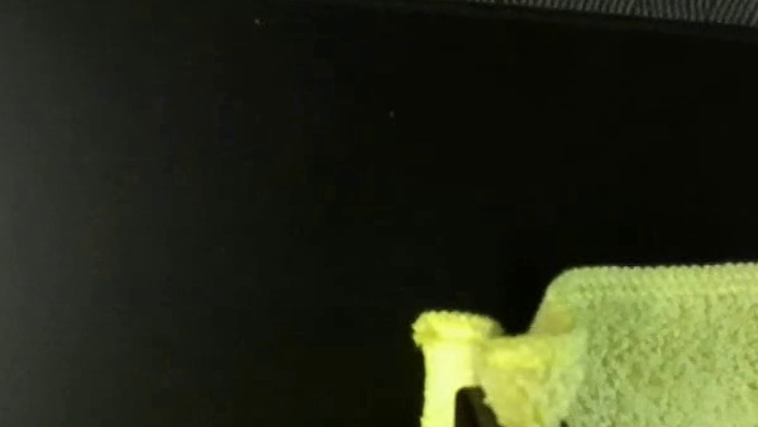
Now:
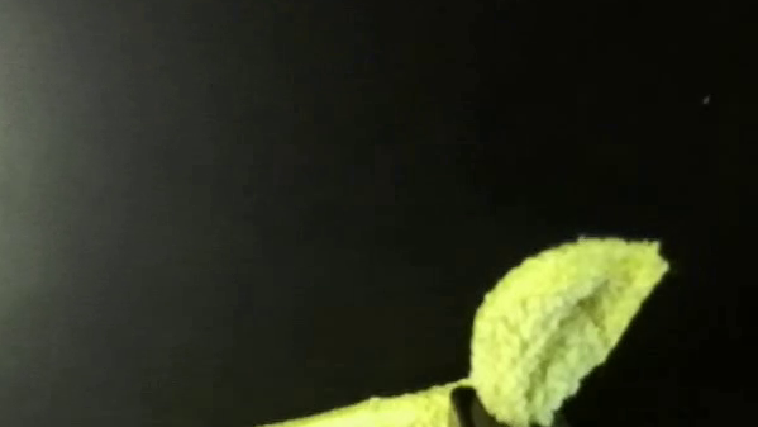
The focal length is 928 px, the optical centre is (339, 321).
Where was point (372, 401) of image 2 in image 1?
out of view
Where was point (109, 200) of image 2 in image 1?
out of view
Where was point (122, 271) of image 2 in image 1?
out of view
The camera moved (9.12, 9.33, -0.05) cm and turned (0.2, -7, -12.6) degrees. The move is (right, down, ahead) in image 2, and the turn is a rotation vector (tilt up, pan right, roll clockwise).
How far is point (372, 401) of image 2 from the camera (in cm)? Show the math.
Same point in image 1: out of view, so can't triangulate
Estimated depth ≈ 23.7 cm
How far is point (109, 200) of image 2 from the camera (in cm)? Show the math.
Same point in image 1: out of view, so can't triangulate
Estimated depth ≈ 24.2 cm
